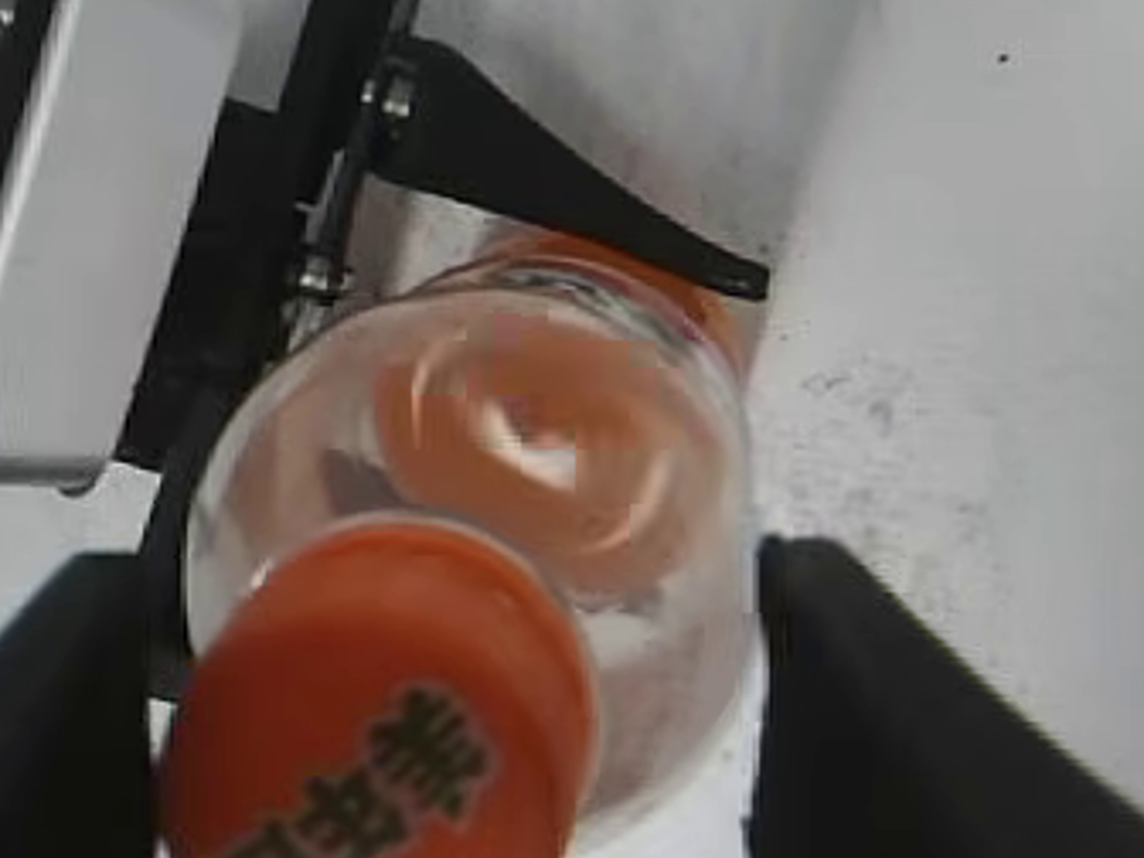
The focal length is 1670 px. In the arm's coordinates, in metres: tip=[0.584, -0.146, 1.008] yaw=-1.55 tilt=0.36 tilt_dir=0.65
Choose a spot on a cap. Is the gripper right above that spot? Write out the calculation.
Cap: pixel (379, 760)
Where the gripper would land: (458, 681)
Offset right in the image ≈ -0.004 m
Offset up in the image ≈ -0.005 m
Image right, in the arm's axes = (cos(yaw), sin(yaw)) = (cos(-1.55), sin(-1.55)) = (0.021, -1.000)
Image up, in the arm's axes = (-sin(yaw), cos(yaw)) = (1.000, 0.021)
Move = offset right × image right + offset up × image up = -0.004 × (0.021, -1.000) + (-0.005) × (1.000, 0.021) = (-0.005, 0.004) m
Goal = tip + move = (0.584, -0.146) + (-0.005, 0.004) = (0.579, -0.142) m
Length of the move = √((-0.005)² + 0.004²) = 0.006 m
Lined up (within 0.02 m)? 0.006 < 0.02, so yes
